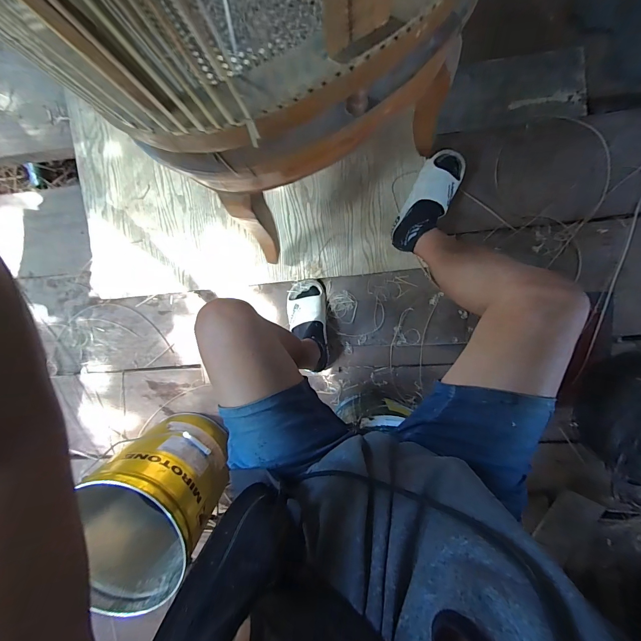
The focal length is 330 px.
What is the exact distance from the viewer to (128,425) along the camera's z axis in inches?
38.34

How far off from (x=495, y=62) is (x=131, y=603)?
145.6 cm

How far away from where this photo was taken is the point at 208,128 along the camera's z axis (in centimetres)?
33.6

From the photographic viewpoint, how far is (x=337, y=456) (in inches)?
17.74

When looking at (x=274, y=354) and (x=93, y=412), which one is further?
(x=93, y=412)

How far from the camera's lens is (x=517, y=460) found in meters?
0.45

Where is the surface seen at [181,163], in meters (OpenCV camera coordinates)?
(-0.190, -0.215, 0.444)

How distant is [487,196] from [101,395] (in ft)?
3.96

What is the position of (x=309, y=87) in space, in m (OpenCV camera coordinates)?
(-0.011, -0.235, 0.329)

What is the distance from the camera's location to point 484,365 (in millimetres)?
476

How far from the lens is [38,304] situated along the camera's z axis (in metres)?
0.98

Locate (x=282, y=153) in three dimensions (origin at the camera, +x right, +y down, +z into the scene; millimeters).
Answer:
(-50, -222, 434)

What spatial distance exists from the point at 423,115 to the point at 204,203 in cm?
58.0

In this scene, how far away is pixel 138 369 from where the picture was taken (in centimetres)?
96.2

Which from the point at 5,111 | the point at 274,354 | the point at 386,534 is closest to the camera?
the point at 386,534

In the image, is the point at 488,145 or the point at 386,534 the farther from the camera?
the point at 488,145

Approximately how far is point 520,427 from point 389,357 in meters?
0.46

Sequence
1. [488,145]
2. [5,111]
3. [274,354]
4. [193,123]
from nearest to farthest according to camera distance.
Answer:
1. [193,123]
2. [274,354]
3. [488,145]
4. [5,111]

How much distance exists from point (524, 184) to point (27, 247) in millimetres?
1387

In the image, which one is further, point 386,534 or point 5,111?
point 5,111

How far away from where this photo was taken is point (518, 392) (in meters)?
0.43

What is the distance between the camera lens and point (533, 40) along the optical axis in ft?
2.63

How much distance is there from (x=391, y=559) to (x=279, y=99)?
43.3cm
